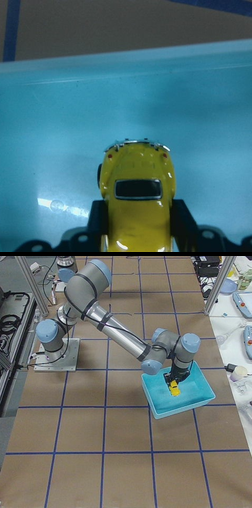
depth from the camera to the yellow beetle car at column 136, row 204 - 13.8 centimeters
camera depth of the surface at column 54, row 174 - 21.5 centimeters
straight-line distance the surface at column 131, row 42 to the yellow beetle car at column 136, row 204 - 12.7 centimeters
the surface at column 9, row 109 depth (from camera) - 20.5 centimeters
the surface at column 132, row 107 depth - 20.1 centimeters
